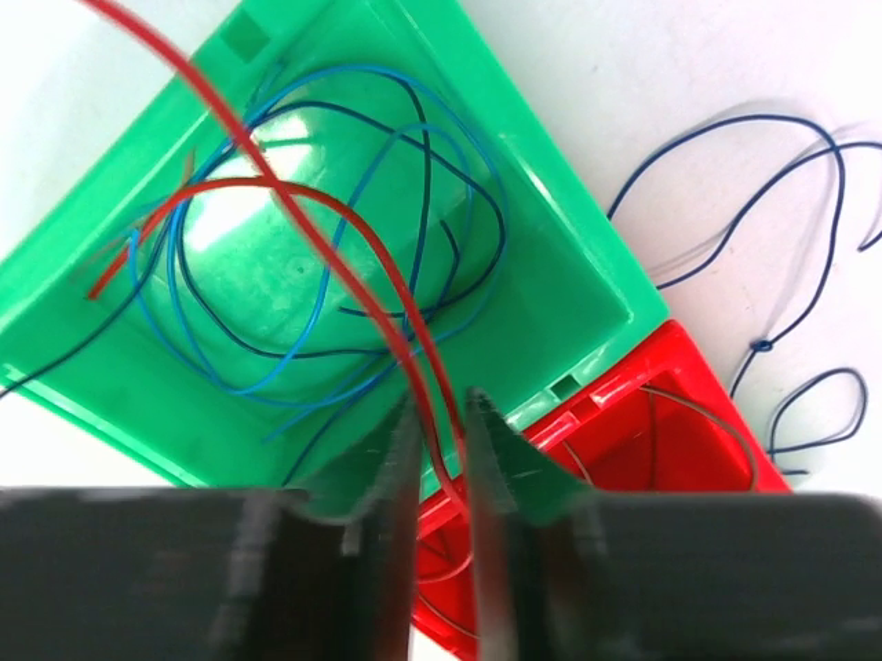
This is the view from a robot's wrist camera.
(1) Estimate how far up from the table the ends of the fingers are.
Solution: The tips are 72 mm up.
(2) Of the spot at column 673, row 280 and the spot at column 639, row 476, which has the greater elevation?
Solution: The spot at column 639, row 476 is higher.
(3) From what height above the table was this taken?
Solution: It's 196 mm up.
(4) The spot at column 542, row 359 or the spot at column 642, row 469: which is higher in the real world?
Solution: It's the spot at column 542, row 359.
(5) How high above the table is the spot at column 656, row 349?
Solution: It's 78 mm up.
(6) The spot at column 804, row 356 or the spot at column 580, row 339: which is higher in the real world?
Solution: The spot at column 580, row 339 is higher.
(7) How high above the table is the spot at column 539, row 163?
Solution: Its height is 76 mm.
